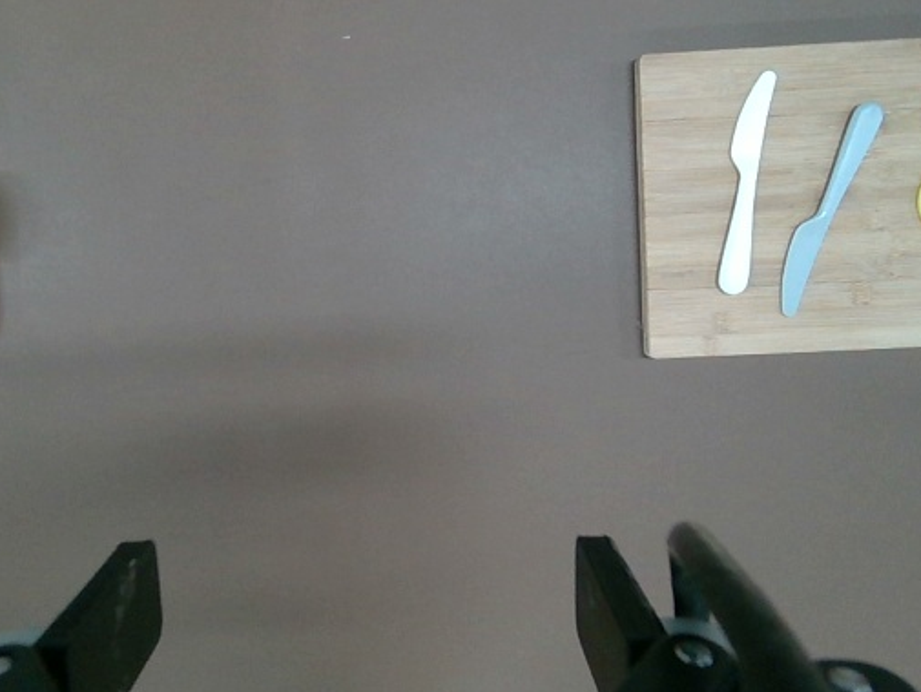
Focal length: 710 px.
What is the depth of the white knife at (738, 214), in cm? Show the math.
True size ≈ 16.6 cm
Edges: (728, 293), (757, 80)
Size in pixels = √((757 − 728)² + (293 − 80)²) = 215 px
Depth = focal length × true size ÷ size in pixels = 710 × 16.6 ÷ 215 = 54.8 cm
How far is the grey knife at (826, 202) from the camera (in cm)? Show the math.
True size ≈ 16.5 cm
Edges: (781, 303), (871, 103)
Size in pixels = √((871 − 781)² + (303 − 103)²) = 219 px
Depth = focal length × true size ÷ size in pixels = 710 × 16.5 ÷ 219 = 53.5 cm
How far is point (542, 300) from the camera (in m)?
0.57
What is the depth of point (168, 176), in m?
0.58
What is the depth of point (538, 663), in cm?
59.0
